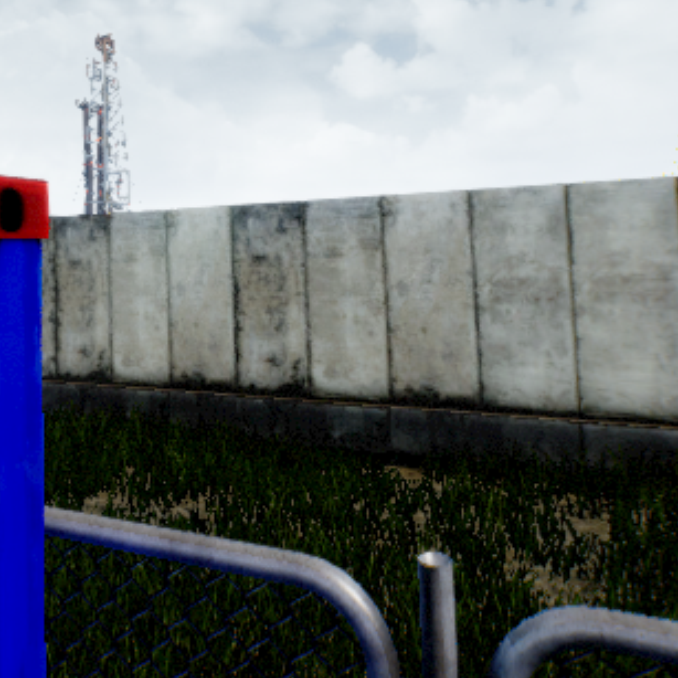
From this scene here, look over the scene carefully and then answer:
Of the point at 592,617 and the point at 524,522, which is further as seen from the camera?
the point at 524,522

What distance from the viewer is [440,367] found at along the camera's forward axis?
33.6ft

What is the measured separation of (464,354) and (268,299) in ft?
9.83

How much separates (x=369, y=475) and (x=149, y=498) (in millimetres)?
2964

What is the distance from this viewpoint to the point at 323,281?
10642mm

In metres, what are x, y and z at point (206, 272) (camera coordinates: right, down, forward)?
(-2.17, -1.09, 11.28)

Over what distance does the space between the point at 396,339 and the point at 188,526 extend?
13.4 ft

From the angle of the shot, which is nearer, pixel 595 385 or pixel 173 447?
pixel 595 385

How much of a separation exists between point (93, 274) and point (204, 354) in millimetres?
2576

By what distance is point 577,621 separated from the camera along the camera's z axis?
1.48 m

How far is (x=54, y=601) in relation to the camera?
18.5 ft

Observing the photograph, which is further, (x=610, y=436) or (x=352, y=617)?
(x=610, y=436)

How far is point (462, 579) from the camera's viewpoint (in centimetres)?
621

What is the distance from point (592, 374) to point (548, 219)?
6.54ft

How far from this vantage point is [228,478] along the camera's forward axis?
9.54 metres

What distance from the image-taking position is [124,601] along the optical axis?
5.98 m

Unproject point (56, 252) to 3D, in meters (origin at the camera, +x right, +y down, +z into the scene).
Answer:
(-5.17, -1.55, 12.27)

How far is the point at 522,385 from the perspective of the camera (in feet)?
32.6

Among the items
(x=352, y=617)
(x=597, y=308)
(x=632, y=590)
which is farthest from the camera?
(x=597, y=308)

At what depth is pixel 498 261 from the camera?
980cm

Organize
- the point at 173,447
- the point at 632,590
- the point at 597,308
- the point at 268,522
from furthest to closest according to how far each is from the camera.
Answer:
the point at 173,447 > the point at 597,308 > the point at 268,522 > the point at 632,590

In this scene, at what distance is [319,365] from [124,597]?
5.34 m

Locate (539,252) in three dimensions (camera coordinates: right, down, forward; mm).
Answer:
(2554, -1187, 9617)
